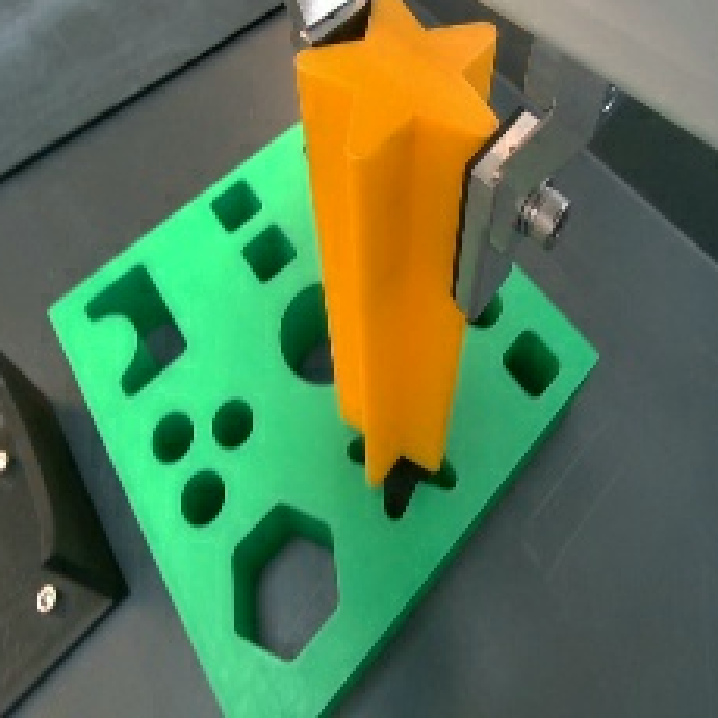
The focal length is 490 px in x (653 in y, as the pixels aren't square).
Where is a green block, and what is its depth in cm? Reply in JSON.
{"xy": [210, 485], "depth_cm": 26.1}
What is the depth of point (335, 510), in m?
0.243
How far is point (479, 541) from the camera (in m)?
0.286
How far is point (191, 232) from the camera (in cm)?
31.5
